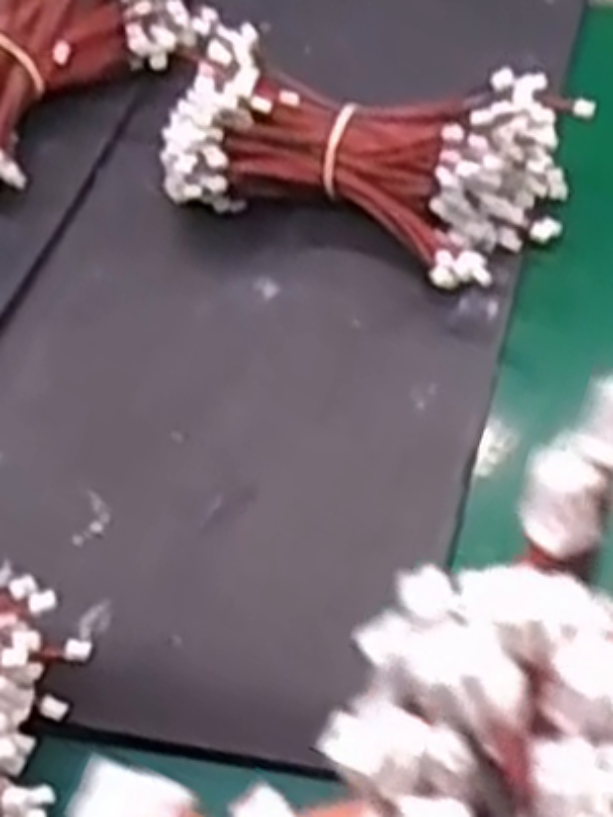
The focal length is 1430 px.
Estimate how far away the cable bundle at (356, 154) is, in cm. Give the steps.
Opposite edges: (166, 124), (562, 231)
Real size ~ 17.1 cm
Apparent size = sqrt((562 - 166)**2 + (231 - 124)**2) = 410 px
Depth = focal length * real size / apparent size = 1430 * 17.1 / 410 = 59.6 cm
